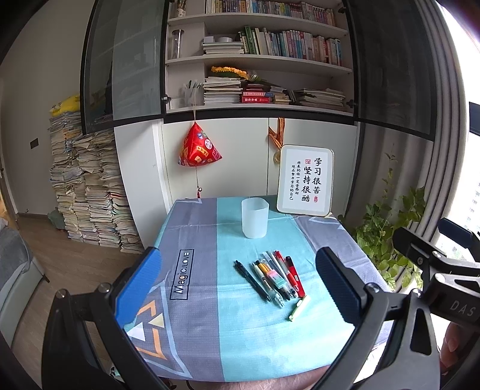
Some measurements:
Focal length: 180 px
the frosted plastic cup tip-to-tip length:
4.6 inches
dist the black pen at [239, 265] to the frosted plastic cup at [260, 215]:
5.7 inches
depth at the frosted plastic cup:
19.0 inches
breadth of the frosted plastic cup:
2.8 inches
